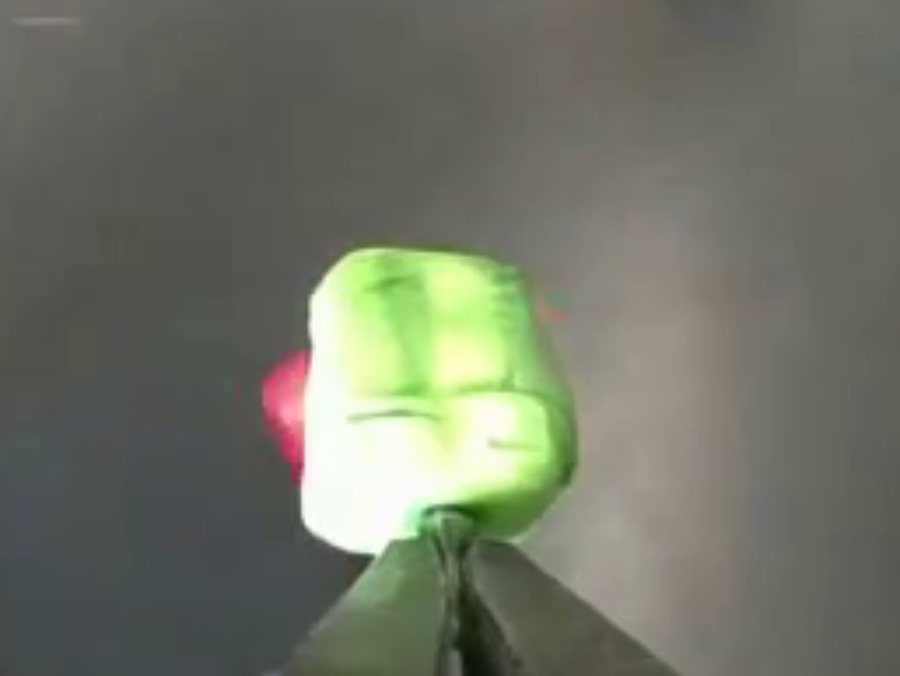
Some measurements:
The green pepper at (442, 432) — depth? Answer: Somewhere near 11.1 cm.
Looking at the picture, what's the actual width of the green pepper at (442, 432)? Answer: I'd say 2.7 cm.
